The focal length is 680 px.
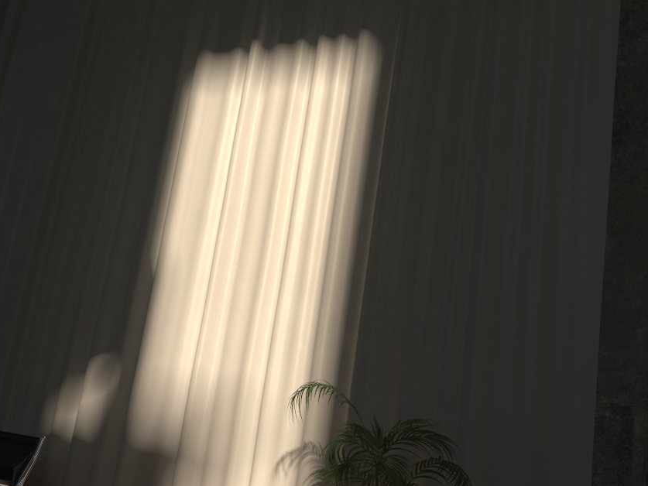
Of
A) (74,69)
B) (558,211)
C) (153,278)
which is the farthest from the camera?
(74,69)

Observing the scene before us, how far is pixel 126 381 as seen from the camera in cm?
572

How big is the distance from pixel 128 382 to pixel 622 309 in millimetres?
3923

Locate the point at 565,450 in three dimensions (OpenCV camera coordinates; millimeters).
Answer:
(1518, 1299, 4185)

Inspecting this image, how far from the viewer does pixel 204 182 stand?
604 cm

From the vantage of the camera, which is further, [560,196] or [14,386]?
[14,386]

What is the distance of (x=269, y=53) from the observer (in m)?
6.24

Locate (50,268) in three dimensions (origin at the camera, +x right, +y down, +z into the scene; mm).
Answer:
(-2619, 250, 6491)

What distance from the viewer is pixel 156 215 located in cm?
613

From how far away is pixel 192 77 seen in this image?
6.56 meters

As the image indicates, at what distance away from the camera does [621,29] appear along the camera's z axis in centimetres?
511

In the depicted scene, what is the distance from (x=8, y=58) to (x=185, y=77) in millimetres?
2518

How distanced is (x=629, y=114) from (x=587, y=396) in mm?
2009

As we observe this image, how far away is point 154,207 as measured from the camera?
20.2 feet

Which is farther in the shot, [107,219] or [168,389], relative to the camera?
[107,219]

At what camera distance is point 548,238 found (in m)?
4.65

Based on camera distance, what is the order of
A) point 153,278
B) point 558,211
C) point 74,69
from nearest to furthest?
point 558,211 < point 153,278 < point 74,69

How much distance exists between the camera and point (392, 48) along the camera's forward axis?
5.70m

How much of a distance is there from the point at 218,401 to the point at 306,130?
2.32 m

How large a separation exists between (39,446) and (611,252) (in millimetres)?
4298

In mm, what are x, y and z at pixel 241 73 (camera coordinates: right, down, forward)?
(-737, -1510, 6279)

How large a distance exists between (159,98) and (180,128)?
0.40 metres

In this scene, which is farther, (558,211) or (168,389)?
(168,389)
